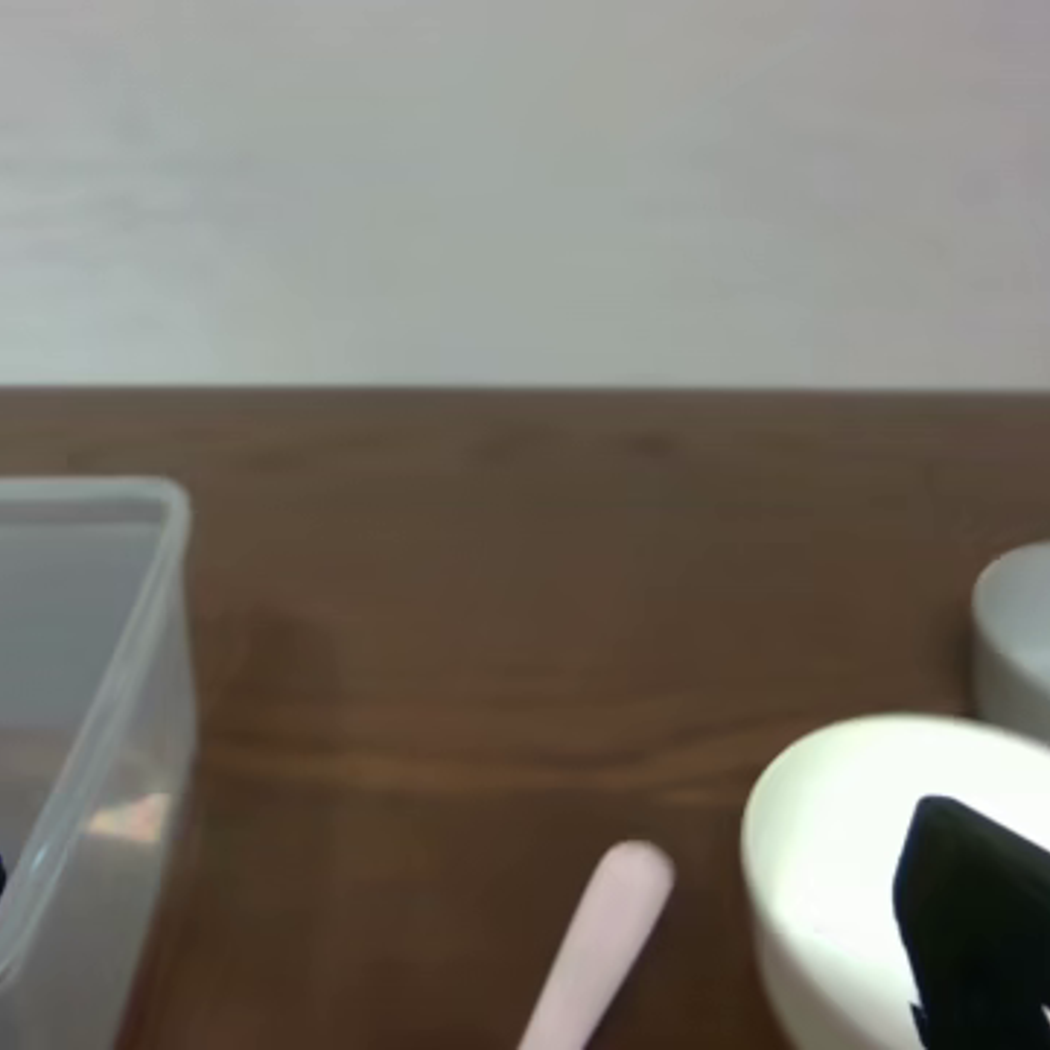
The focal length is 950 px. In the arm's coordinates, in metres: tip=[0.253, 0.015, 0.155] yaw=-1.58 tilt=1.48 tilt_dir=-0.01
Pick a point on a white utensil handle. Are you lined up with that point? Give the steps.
White utensil handle: pixel (611, 923)
Spot straight below the gripper: below the image
Error right in the image ≈ 0.041 m
Error up in the image ≈ 0.112 m
Image right, in the arm's axes = (cos(yaw), sin(yaw)) = (cos(-1.58), sin(-1.58)) = (-0.009, -1.000)
Image up, in the arm's axes = (-sin(yaw), cos(yaw)) = (1.000, -0.009)
Move = error right × image right + error up × image up = 0.041 × (-0.009, -1.000) + 0.112 × (1.000, -0.009) = (0.112, -0.042) m
New position = tip + move = (0.253, 0.015) + (0.112, -0.042) = (0.365, -0.027) m
Distance to move = √(0.112² + (-0.042)²) = 0.120 m
Lined up (within 0.02 m)? 0.120 ≥ 0.02, so no
